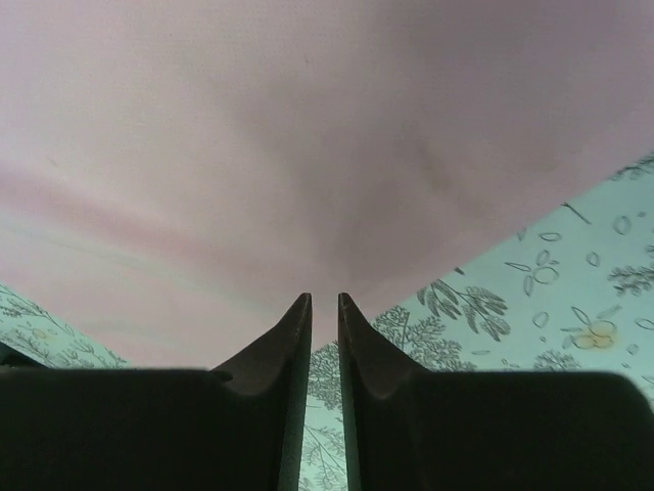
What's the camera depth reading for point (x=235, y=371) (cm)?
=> 7.7cm
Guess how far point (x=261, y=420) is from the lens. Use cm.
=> 4.8cm
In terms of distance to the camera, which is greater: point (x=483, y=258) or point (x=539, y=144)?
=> point (x=483, y=258)
